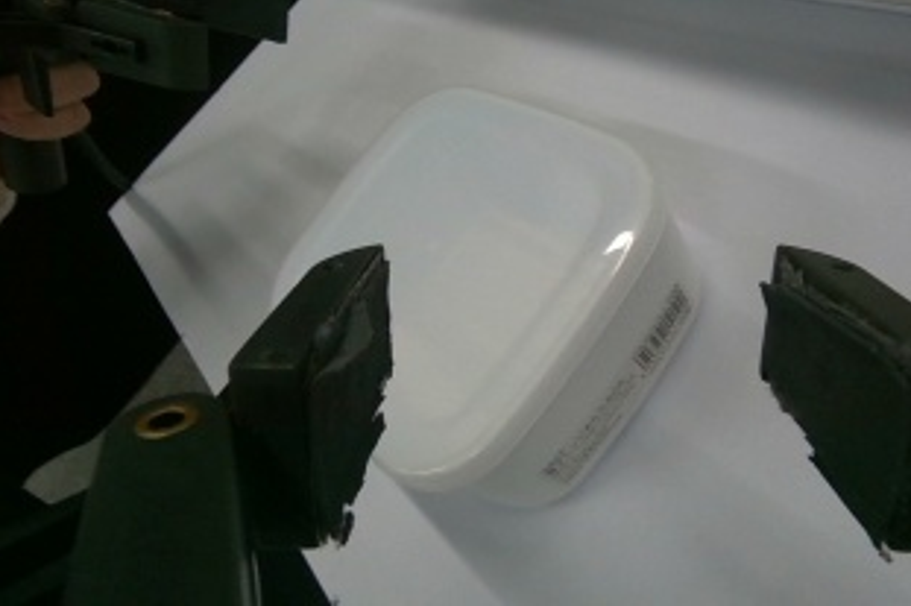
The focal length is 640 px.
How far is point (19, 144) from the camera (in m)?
0.274
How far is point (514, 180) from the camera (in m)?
0.194
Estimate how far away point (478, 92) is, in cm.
22.2
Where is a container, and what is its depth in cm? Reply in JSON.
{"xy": [505, 267], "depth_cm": 18.0}
